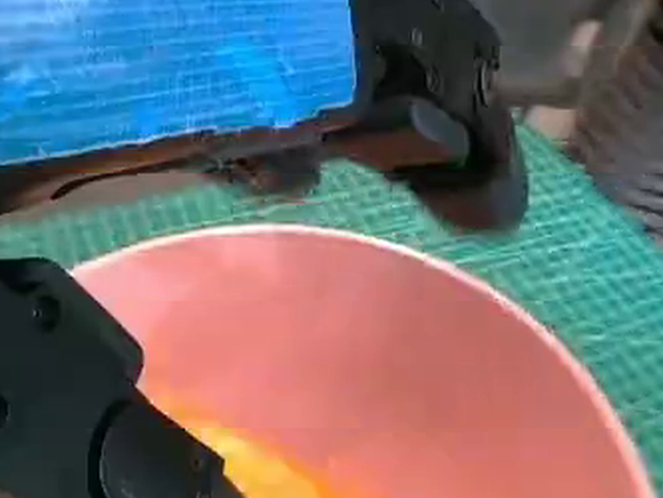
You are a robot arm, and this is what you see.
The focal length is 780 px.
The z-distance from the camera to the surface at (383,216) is 41.7 cm.
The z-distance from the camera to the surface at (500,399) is 24.8 cm.
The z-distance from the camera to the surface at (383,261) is 26.8 cm.
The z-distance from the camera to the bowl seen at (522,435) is 24.0 cm.
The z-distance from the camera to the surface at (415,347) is 27.1 cm.
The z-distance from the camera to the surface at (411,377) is 27.4 cm.
